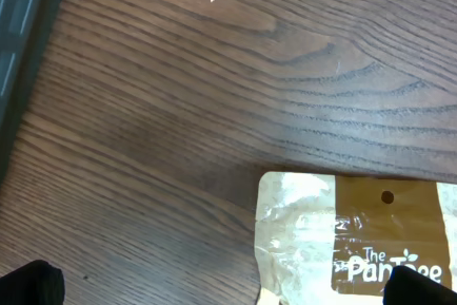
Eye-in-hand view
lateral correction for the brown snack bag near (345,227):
Right.
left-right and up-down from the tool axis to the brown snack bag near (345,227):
Right by 7.1 cm; down by 4.4 cm.
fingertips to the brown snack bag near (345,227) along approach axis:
8.2 cm.
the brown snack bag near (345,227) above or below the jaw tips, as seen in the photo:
Above.
